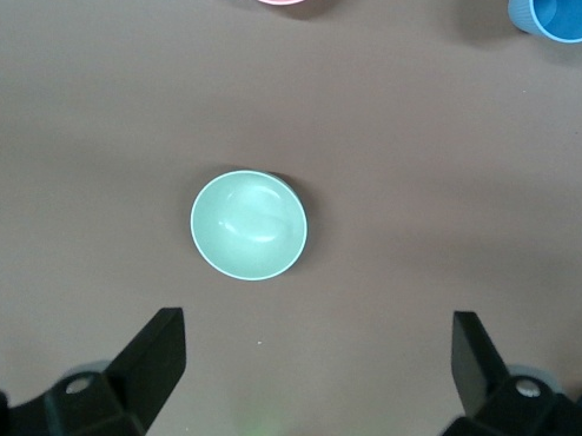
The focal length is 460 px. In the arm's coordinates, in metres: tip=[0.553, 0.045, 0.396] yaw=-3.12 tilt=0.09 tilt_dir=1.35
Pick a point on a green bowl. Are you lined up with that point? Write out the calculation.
Green bowl: at (249, 224)
Where the gripper would land: (347, 138)
Gap right in the picture ≈ -0.126 m
Gap up in the picture ≈ -0.108 m
Picture right, in the arm's axes = (cos(yaw), sin(yaw)) = (cos(-3.12), sin(-3.12)) = (-1.000, -0.022)
Picture up, in the arm's axes = (-sin(yaw), cos(yaw)) = (0.022, -1.000)
Move = gap right * picture right + gap up * picture up = -0.126 * (-1.000, -0.022) + (-0.108) * (0.022, -1.000) = (0.124, 0.111) m
Target = tip + move = (0.553, 0.045) + (0.124, 0.111) = (0.677, 0.156) m
Distance to move = sqrt(0.124^2 + 0.111^2) = 0.166 m
Lined up (within 0.02 m)? 0.166 >= 0.02, so no
